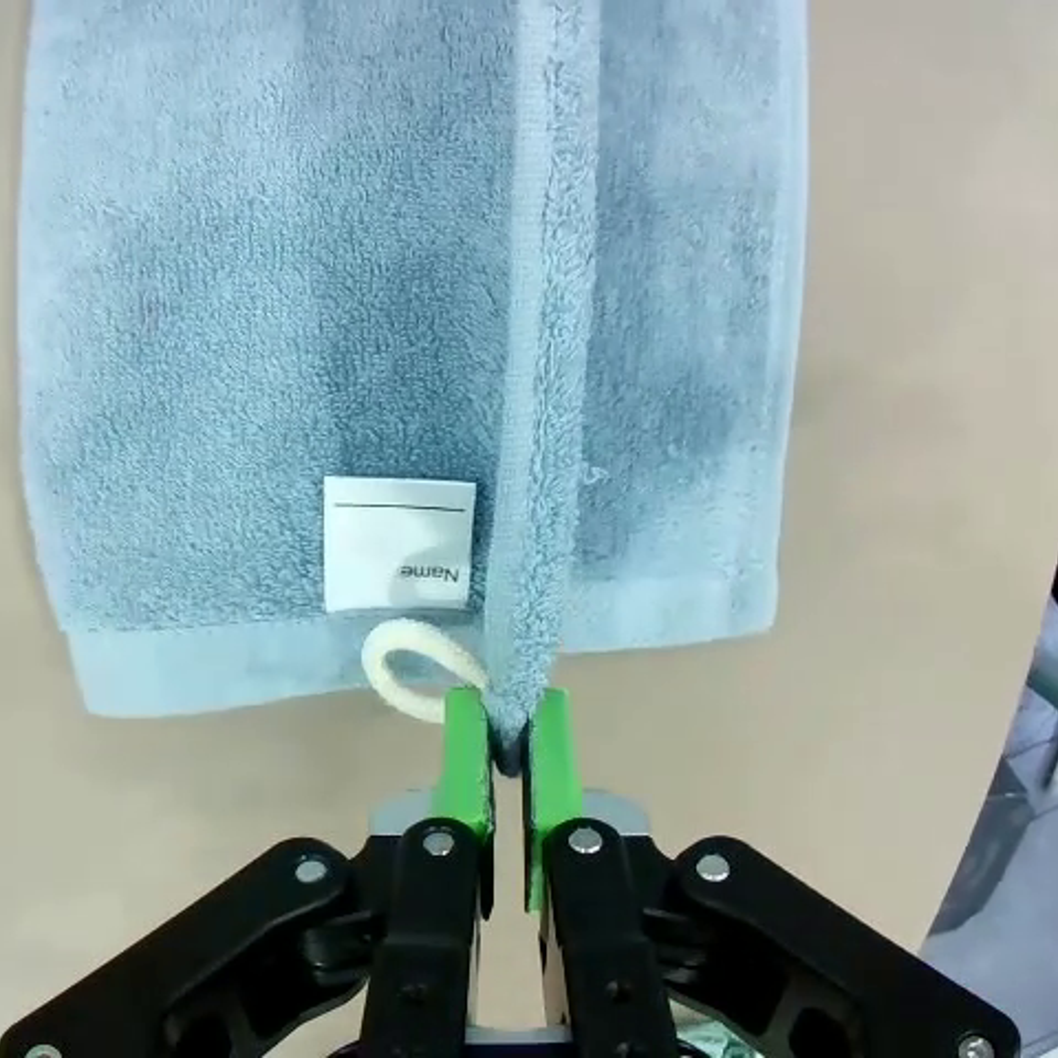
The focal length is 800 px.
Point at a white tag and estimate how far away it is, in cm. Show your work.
Location: (400, 541)
Edges: (325, 545), (472, 545)
Span in the image = 472 - 325 = 147 px
Physical span ≈ 3.4 cm
Depth = focal length · physical span / span in the image = 800 · 3.4 / 147 = 18.5 cm
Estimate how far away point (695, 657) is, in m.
0.21
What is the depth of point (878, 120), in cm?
16.3
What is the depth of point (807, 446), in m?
0.19
